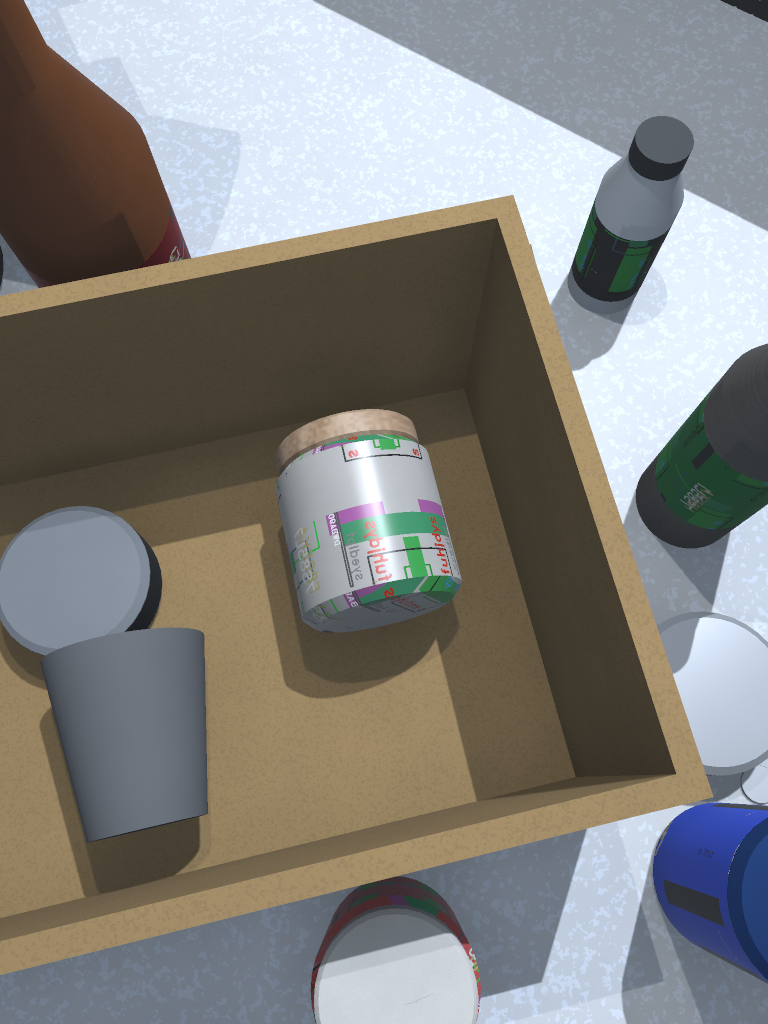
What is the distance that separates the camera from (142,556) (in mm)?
460

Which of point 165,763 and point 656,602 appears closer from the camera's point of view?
point 165,763

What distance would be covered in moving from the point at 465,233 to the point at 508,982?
14.55 inches

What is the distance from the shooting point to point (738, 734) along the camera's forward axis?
1.415ft

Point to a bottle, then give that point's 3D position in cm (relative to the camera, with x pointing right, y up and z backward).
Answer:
[631, 217], at (13.5, 16.1, -45.8)

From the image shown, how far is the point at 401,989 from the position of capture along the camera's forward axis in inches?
13.18

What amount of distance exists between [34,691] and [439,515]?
24.9 centimetres

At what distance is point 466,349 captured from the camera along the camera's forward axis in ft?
1.572

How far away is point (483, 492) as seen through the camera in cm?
50.6

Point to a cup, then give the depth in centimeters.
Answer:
[132,727], 39.2 centimeters

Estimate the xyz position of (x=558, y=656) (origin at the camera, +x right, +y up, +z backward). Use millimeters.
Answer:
(90, -75, -434)

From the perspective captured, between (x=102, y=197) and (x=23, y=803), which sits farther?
(x=23, y=803)

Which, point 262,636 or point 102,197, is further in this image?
point 262,636

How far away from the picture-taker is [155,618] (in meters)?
0.483

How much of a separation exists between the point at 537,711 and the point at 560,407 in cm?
19.9

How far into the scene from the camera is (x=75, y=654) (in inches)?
15.68

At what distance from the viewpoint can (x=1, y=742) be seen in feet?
1.517

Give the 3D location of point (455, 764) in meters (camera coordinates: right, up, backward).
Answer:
(0.039, -0.138, -0.458)

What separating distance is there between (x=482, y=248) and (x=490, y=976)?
362mm
